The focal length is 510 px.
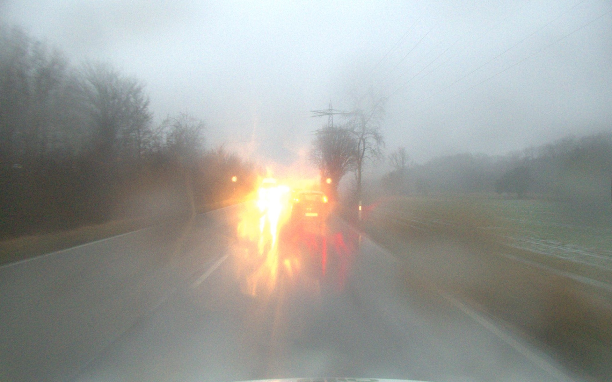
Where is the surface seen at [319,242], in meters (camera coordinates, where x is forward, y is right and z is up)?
(20.38, 0.35, -2.05)

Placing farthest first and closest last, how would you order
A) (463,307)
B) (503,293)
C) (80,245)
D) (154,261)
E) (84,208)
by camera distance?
(84,208) > (80,245) > (154,261) > (503,293) > (463,307)

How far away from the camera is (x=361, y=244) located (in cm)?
2445

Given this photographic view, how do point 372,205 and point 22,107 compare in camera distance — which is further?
point 372,205

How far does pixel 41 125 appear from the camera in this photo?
20.5 meters

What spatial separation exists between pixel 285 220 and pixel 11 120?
10.7 m

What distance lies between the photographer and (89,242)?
1399 centimetres

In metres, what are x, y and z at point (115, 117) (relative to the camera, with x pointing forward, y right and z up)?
(34.23, -13.00, 4.47)

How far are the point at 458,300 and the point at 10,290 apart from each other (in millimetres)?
6455

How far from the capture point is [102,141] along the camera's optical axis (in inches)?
1062

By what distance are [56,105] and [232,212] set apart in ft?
113

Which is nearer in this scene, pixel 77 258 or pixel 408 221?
pixel 77 258

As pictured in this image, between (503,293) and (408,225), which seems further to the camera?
(408,225)

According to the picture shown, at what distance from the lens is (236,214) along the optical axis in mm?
57149

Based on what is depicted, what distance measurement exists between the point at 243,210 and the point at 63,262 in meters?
46.9

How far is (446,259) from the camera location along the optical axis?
1078cm

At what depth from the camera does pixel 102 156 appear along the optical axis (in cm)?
2735

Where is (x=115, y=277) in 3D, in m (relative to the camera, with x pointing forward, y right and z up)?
(8.85, -3.35, -1.47)

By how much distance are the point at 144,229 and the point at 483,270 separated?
42.3ft

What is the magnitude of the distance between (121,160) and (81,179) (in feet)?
18.7

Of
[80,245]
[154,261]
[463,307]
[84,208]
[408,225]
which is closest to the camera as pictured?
[463,307]

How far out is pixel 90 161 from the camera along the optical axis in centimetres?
2501

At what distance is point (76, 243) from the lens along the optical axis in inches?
522
